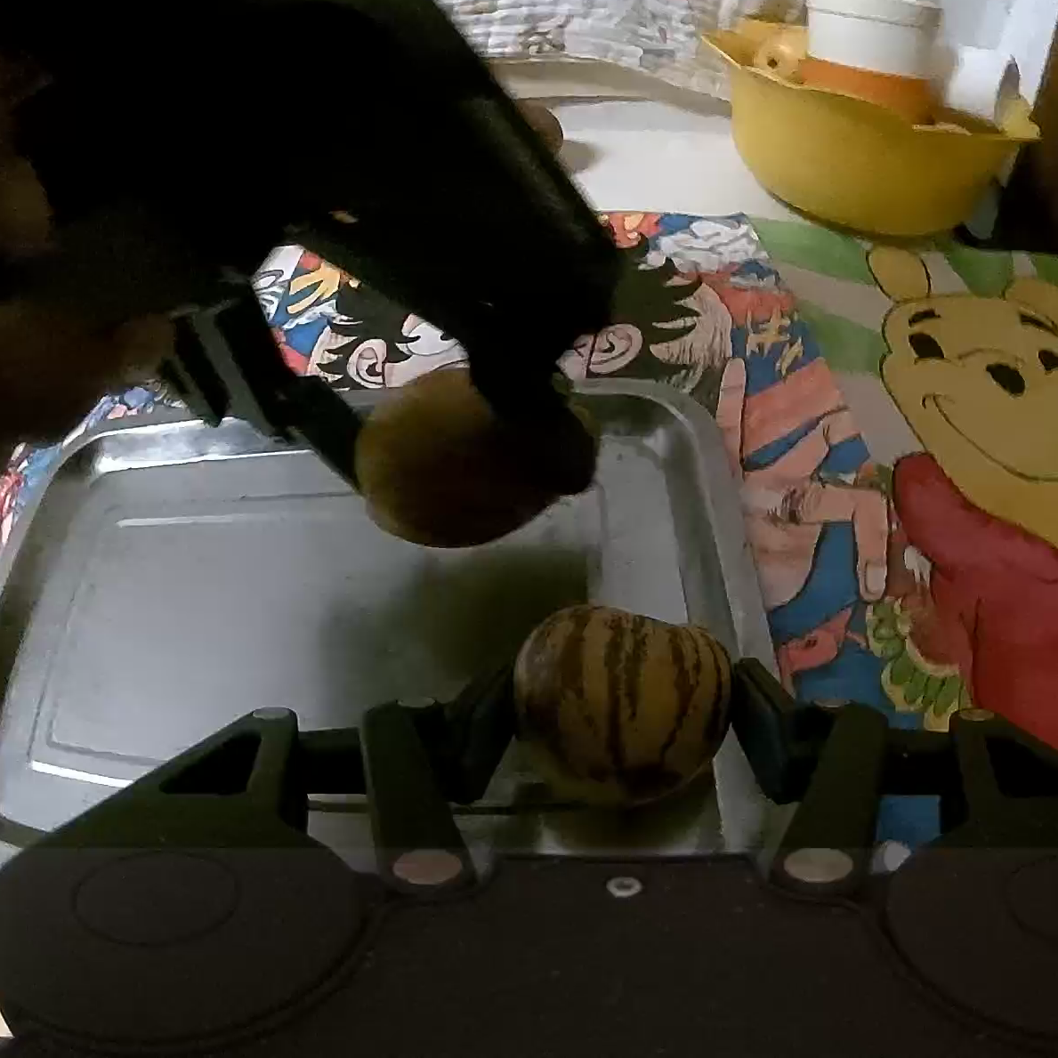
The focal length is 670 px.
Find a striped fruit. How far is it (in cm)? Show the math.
Position in the image: (624, 698)
Edge pixels: (515, 699), (727, 715)
Apparent size = √((727 − 515)² + (715 − 699)²) = 213 px
Actual size ≈ 4.0 cm
Depth = focal length × actual size / apparent size = 670 × 4.0 / 213 = 12.6 cm
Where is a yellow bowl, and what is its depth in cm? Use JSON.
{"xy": [827, 152], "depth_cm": 31.5}
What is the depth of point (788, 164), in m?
0.343
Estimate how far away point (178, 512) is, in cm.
23.1
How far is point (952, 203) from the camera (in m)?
0.327
